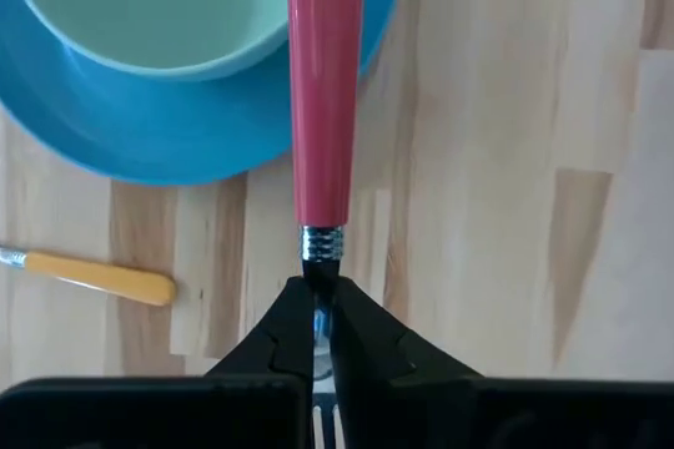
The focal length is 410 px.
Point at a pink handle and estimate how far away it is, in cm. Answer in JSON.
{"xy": [325, 19], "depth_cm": 8.0}
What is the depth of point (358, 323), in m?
0.077
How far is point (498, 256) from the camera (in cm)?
24.0
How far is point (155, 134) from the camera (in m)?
0.240
